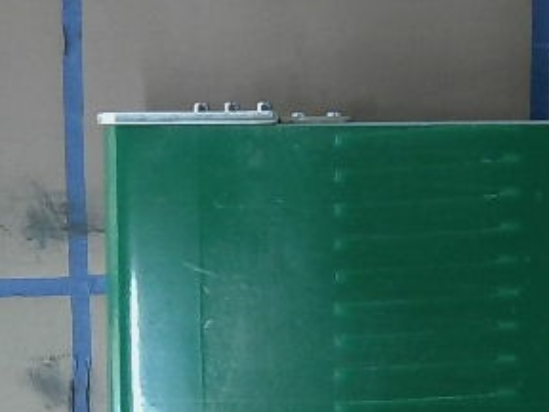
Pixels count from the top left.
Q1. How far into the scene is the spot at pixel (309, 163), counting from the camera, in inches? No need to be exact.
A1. Roughly 16 in

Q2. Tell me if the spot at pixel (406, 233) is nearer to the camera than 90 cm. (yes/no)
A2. Yes

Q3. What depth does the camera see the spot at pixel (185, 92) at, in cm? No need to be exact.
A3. Roughly 47 cm

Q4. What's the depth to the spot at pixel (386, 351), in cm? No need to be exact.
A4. Roughly 40 cm

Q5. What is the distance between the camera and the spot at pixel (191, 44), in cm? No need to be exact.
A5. Roughly 47 cm

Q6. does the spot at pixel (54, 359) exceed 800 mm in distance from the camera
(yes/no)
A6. No

